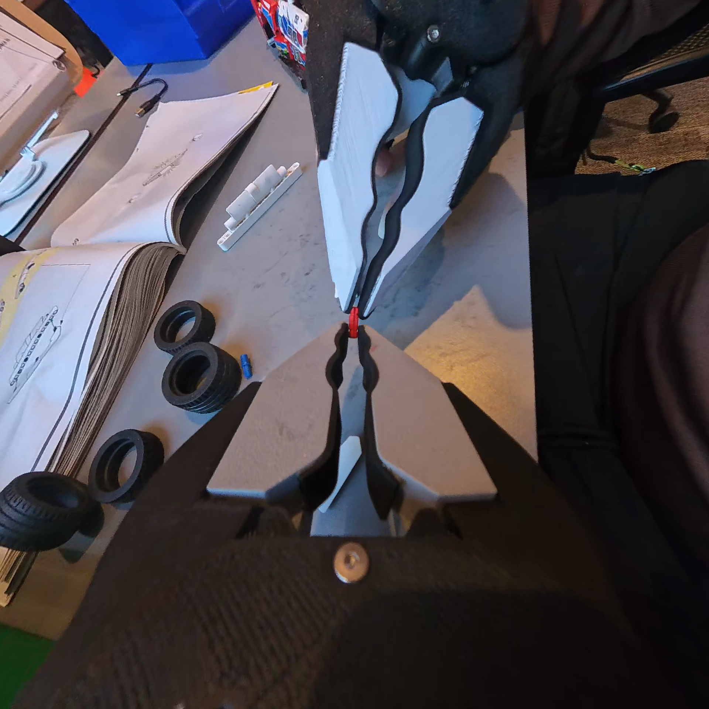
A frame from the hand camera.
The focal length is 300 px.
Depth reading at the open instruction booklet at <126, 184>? The camera is 34.6 cm from the open instruction booklet at <126, 184>.
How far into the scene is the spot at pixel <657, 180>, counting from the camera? Maybe 25.2 cm.
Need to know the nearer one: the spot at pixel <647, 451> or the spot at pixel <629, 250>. The spot at pixel <647, 451> is closest.
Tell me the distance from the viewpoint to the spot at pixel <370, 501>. About 14.7 cm.
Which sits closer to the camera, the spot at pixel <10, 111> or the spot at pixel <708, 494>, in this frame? The nearer one is the spot at pixel <708, 494>.
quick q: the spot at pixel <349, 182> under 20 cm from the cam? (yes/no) yes
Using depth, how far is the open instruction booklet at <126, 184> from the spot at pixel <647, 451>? My estimate is 54.1 cm.
